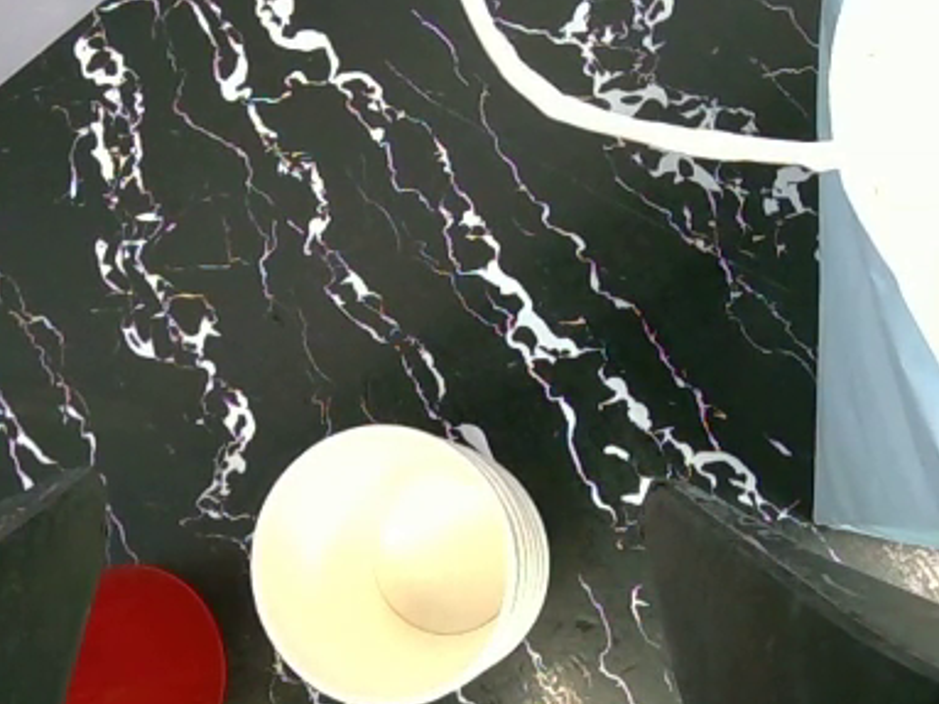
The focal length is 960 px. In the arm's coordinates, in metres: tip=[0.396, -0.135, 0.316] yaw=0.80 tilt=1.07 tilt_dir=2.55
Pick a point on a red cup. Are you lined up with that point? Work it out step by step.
Red cup: at (143, 700)
Going straight down, the gripper lands at: (582, 532)
Error right in the image ≈ -0.179 m
Error up in the image ≈ -0.073 m
Image right, in the arm's axes = (cos(yaw), sin(yaw)) = (cos(0.80), sin(0.80)) = (0.697, 0.717)
Image up, in the arm's axes = (-sin(yaw), cos(yaw)) = (-0.717, 0.697)
Move = error right × image right + error up × image up = -0.179 × (0.697, 0.717) + (-0.073) × (-0.717, 0.697) = (-0.072, -0.179) m
Target = tip + move = (0.396, -0.135) + (-0.072, -0.179) = (0.324, -0.314) m
Distance to move = √((-0.072)² + (-0.179)²) = 0.193 m
Lined up (within 0.02 m)? 0.193 ≥ 0.02, so no
